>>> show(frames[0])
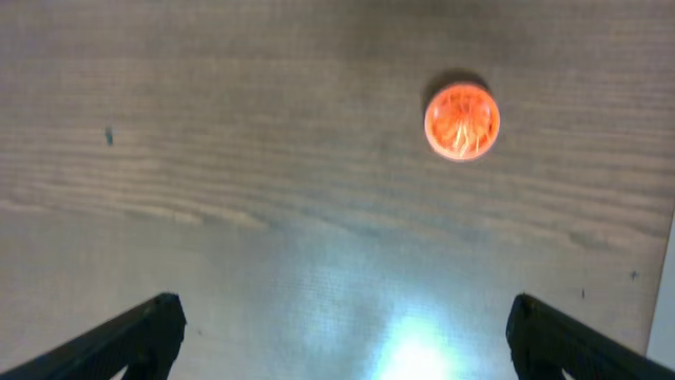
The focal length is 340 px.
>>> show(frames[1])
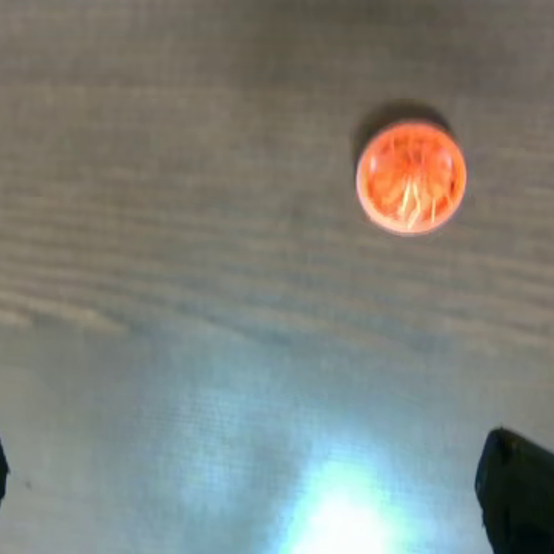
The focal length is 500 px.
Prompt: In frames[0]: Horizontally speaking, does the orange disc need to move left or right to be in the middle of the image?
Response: Left.

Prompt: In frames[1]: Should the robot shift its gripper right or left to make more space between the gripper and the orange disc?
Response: Left.

